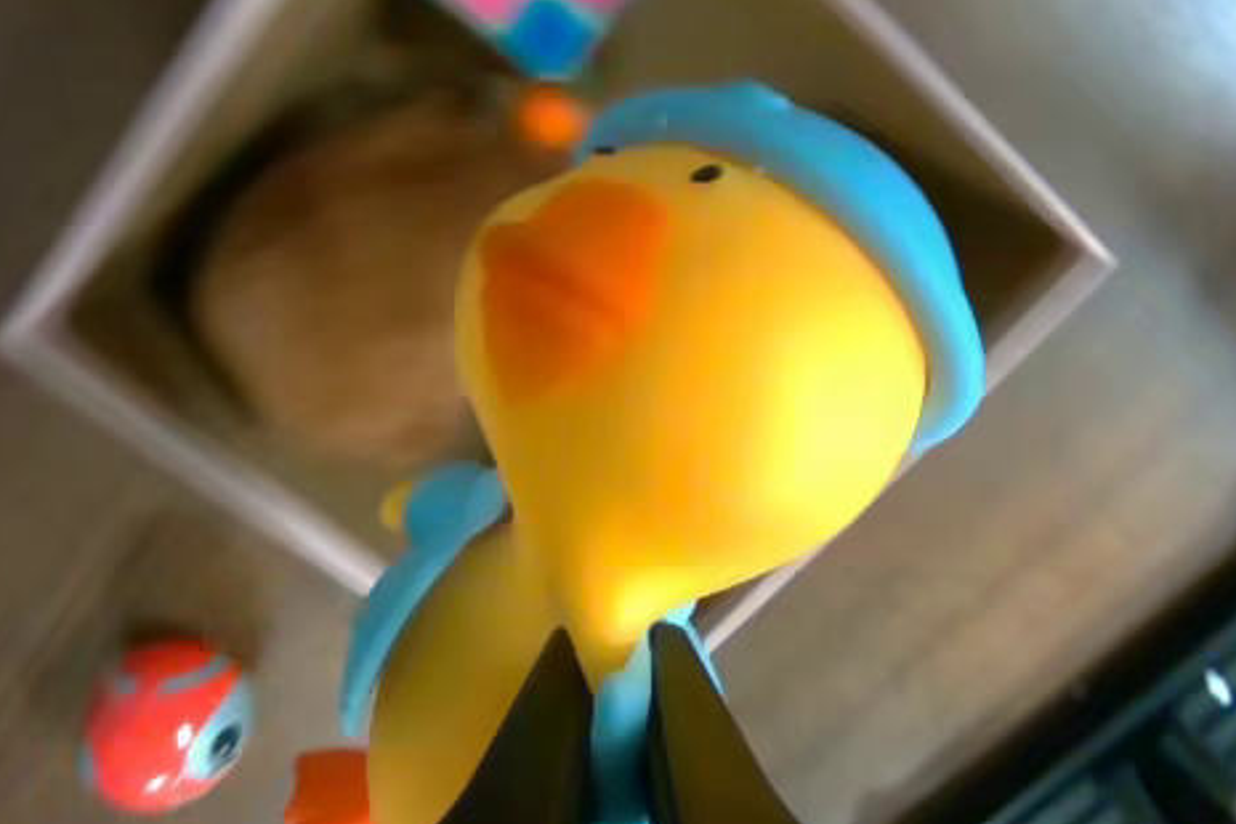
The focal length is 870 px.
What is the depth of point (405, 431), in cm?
24.1
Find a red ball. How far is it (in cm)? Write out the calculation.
Pixel: (174, 700)
Endpoints: (96, 694), (231, 761)
Apparent size = √((231 - 96)² + (761 - 694)²) = 151 px
Actual size ≈ 5.6 cm
Depth = focal length × actual size / apparent size = 870 × 5.6 / 151 = 32.3 cm
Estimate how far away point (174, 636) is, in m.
0.348
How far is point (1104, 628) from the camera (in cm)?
35.5
